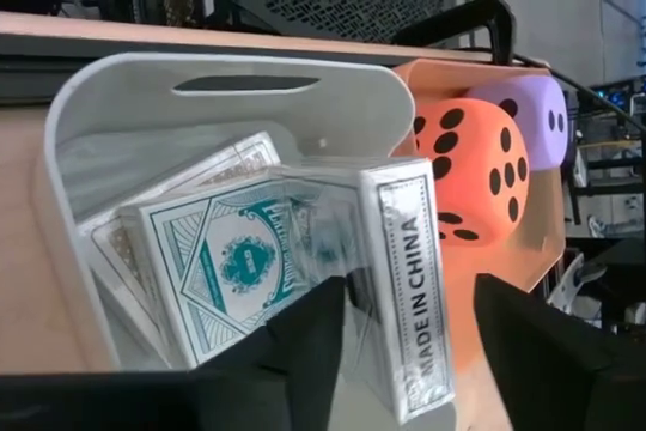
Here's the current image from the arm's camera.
Question: If this photo were mirrored left to right, would the orange die located at [471, 168] end up on the right half?
Answer: no

Question: Would a coin placed midway between the playing cards located at [244, 269] and the purple die located at [536, 120] be on the right of the purple die located at [536, 120] in the photo?
Answer: no

Question: If a scanner swept across the photo starting from its left edge, which would it reach first, the playing cards located at [244, 269] or the purple die located at [536, 120]?
Answer: the playing cards

Question: Say the orange die located at [471, 168] is blown leftward. Does it drift toward the middle or the edge of the image?
Answer: the middle

